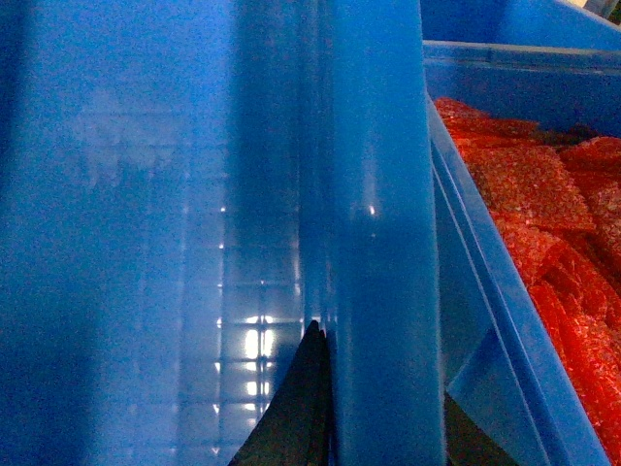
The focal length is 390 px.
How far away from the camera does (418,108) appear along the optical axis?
66 mm

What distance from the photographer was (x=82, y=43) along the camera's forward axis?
234 mm

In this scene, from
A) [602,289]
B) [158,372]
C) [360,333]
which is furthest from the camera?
[602,289]

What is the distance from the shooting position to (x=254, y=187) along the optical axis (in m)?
0.226

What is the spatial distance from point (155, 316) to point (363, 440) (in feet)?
0.563

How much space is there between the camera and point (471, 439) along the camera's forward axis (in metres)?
0.066

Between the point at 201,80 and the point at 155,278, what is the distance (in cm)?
12.2

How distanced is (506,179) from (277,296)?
11.58 inches

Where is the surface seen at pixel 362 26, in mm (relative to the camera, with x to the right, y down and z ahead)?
(8, -39, 70)

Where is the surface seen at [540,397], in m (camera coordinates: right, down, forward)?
(0.092, 0.065, 0.160)

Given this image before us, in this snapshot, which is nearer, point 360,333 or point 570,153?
point 360,333

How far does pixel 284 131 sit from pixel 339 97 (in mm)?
170

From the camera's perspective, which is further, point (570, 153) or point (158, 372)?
point (570, 153)

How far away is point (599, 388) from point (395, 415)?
23.1cm

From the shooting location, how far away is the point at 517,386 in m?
0.169

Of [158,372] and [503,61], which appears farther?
[503,61]

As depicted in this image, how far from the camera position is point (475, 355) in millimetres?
201

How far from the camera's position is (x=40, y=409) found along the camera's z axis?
19.8 centimetres

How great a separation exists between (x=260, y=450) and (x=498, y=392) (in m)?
0.157

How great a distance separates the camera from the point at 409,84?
0.067 meters

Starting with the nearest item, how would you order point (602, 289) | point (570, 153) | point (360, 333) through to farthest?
point (360, 333) → point (602, 289) → point (570, 153)

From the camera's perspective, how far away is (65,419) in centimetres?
19.8

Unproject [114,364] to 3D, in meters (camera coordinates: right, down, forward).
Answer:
(-0.106, 0.064, 0.201)
